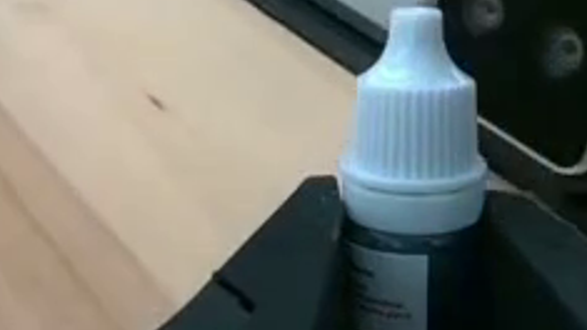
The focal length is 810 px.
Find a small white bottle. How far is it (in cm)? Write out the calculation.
Position in the image: (413, 173)
Edges: (348, 212), (480, 212)
Size in pixels = 480 − 348 = 132 px
True size ≈ 1.5 cm
Distance from the camera = focal length × true size ÷ size in pixels = 810 × 1.5 ÷ 132 = 9.2 cm
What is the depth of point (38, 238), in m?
0.138
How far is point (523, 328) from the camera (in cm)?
8.7
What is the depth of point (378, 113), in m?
0.093
